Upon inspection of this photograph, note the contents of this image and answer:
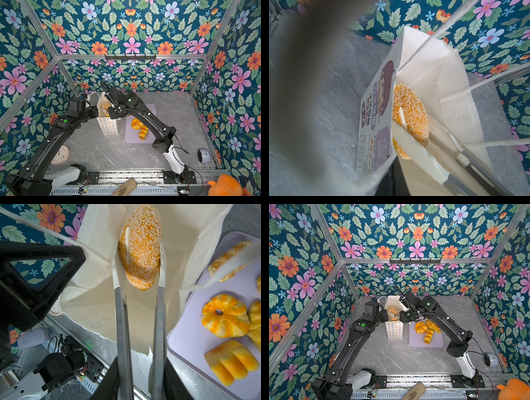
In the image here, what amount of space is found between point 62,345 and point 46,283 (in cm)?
44.7

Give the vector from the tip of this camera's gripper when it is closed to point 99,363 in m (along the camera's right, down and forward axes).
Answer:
(-0.122, 0.166, 0.334)

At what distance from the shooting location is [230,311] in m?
0.258

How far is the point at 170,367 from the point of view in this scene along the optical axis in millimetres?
77

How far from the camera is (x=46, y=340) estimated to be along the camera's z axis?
515 millimetres

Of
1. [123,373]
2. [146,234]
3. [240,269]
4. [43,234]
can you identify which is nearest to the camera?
[123,373]

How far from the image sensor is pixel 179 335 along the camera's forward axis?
33.5 centimetres

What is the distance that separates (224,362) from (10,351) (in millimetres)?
845

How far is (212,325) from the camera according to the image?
0.915 feet

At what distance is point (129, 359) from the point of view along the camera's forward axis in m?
0.076

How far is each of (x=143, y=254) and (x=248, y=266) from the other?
1.112 ft

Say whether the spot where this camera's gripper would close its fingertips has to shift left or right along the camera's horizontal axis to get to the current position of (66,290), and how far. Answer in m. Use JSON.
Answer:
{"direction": "left", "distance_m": 0.081}

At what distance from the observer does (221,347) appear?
280mm

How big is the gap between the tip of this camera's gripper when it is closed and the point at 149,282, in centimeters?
9.9

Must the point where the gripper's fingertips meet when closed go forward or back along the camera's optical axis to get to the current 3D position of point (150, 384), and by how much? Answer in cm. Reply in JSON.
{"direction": "back", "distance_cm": 2.4}

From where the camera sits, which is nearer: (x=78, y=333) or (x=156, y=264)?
(x=156, y=264)

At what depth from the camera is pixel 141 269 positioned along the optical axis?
5.74 inches

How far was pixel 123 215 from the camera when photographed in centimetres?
16.3

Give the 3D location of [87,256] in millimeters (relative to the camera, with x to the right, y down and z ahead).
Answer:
(-51, -53, 139)

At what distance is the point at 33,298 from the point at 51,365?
311 millimetres

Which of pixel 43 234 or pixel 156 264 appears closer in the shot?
pixel 156 264

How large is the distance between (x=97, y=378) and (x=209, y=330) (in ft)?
1.371

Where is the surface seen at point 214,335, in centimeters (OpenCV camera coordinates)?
(24.5, 9.0, 30.2)

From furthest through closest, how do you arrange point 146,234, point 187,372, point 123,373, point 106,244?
point 187,372 → point 106,244 → point 146,234 → point 123,373

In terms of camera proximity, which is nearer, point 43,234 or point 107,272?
point 107,272

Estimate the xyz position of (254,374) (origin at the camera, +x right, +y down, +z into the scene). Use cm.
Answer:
(33.3, 18.5, 26.9)

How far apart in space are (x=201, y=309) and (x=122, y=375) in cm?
32.7
